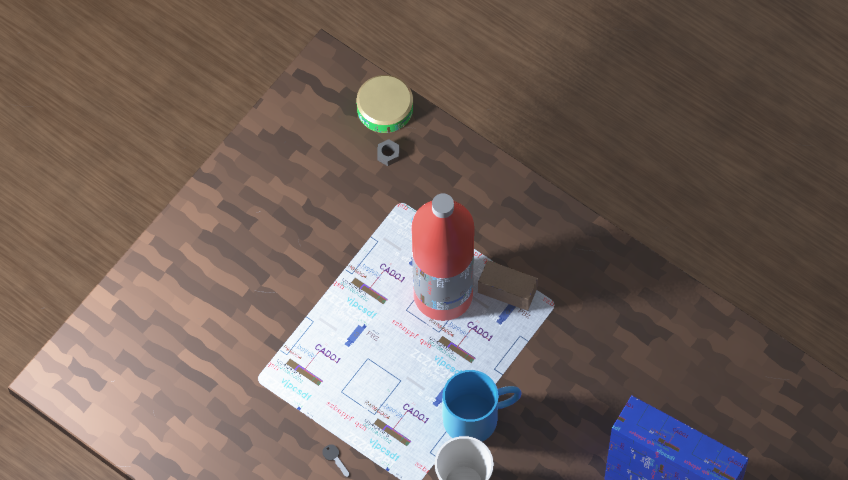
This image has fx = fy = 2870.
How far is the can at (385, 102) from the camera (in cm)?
448.1
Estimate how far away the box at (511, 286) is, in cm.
422.7
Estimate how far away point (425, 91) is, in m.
5.25
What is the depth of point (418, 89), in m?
5.26
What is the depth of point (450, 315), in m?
4.19
